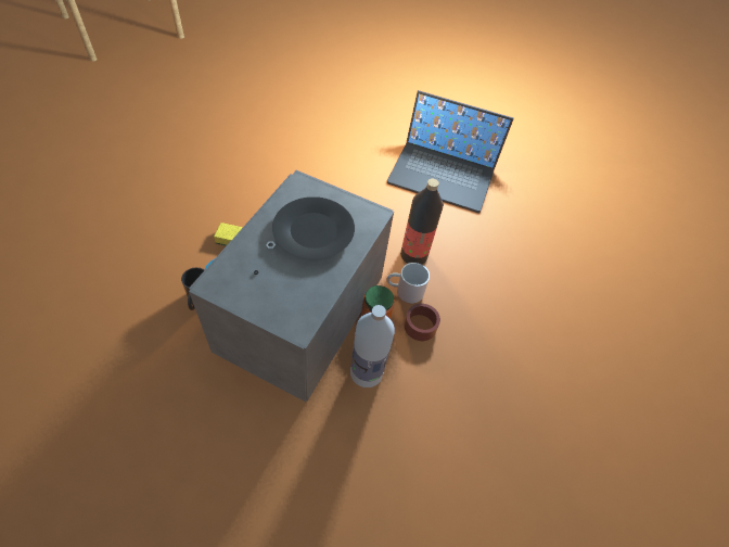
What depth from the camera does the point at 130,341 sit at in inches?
51.89

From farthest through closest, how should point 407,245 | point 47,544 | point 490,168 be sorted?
point 490,168 > point 407,245 > point 47,544

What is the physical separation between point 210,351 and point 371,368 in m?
0.440

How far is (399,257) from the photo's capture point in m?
1.559

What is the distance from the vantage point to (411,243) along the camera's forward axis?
1.471 metres

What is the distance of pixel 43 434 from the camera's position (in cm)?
116.1

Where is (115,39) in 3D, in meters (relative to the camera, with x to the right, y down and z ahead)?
(-1.079, -1.014, 2.137)

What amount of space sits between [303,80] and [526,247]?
115.4 centimetres

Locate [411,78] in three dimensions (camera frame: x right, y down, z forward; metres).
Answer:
(0.204, -0.839, 2.140)

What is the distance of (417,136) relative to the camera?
72.09 inches

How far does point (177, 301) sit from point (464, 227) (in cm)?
93.2

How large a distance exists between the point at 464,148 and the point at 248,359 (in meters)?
1.093

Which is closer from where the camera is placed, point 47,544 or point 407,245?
point 47,544

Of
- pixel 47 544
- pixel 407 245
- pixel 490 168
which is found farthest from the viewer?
pixel 490 168

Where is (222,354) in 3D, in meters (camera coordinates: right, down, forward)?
(-0.368, 0.211, 1.287)

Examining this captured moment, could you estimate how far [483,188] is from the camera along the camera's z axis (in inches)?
69.17

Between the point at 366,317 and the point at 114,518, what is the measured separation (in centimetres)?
70.0

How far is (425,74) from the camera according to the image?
2.167 metres

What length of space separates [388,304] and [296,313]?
0.338 metres

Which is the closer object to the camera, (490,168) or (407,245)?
(407,245)

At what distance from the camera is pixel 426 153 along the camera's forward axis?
184.1 centimetres

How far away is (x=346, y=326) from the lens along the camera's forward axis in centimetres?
132.2
